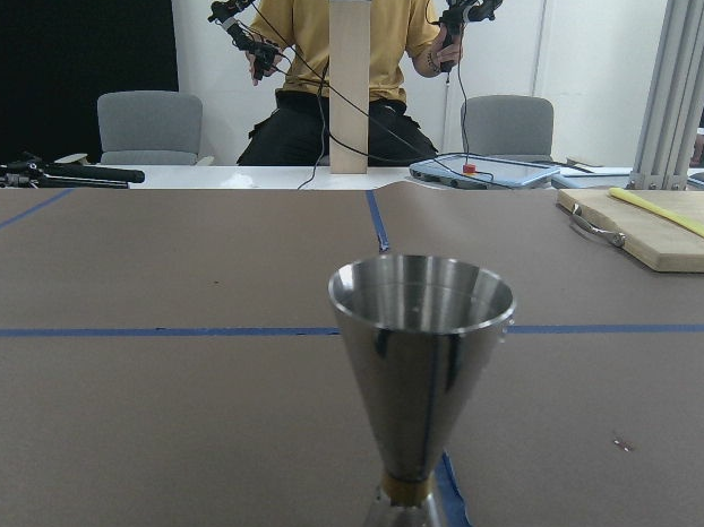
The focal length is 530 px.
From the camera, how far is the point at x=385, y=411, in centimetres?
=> about 13.5 cm
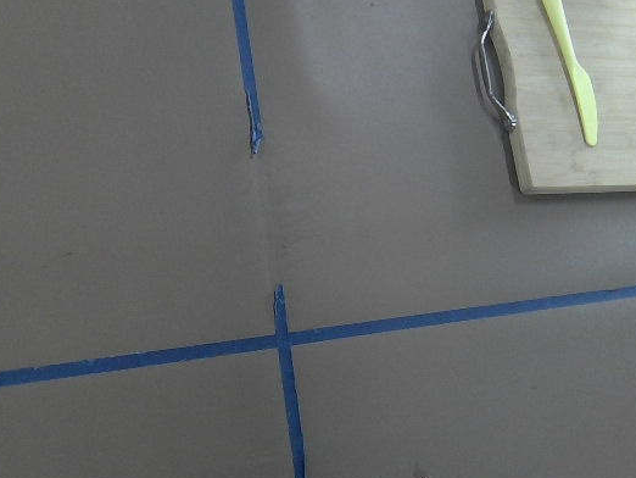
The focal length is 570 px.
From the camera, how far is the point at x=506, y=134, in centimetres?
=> about 51.3 cm
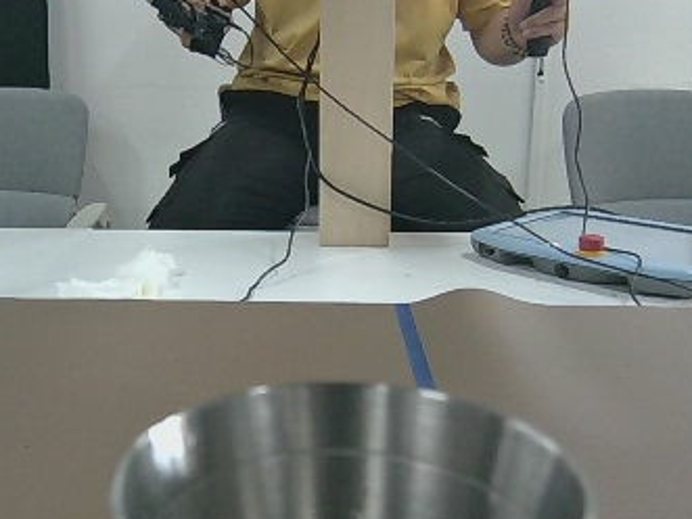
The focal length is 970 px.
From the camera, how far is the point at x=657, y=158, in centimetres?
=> about 223.8 cm
